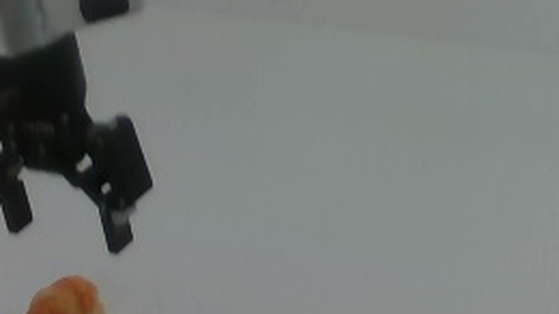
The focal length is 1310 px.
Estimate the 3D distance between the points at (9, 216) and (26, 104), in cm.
13.2
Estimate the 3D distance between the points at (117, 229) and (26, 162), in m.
0.079
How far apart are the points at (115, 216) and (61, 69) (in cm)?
11.3
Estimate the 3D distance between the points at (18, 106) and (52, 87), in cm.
2.6
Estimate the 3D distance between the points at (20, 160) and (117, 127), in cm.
8.9
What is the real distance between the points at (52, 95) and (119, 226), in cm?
10.9
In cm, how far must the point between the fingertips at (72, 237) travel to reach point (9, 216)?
4.9
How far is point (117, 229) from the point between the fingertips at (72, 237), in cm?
5.6
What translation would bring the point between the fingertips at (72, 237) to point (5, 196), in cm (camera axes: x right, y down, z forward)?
-4.8, -3.0, -0.2
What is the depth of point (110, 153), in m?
0.865
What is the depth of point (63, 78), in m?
0.863
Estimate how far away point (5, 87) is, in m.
0.848
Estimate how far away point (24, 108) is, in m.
0.855
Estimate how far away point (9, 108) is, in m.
0.856
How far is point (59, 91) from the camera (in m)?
0.862
